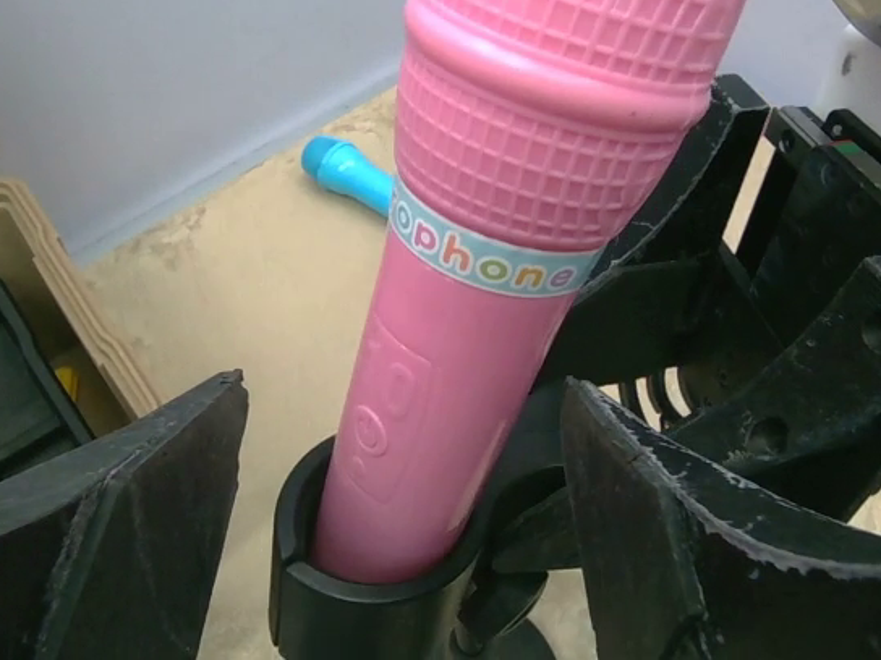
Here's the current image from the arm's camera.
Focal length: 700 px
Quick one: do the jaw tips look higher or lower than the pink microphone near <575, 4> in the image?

In the image, the jaw tips appear lower than the pink microphone near <575, 4>.

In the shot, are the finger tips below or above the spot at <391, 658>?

In the shot, the finger tips are above the spot at <391, 658>.

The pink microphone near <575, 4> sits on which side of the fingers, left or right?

Easy: right.

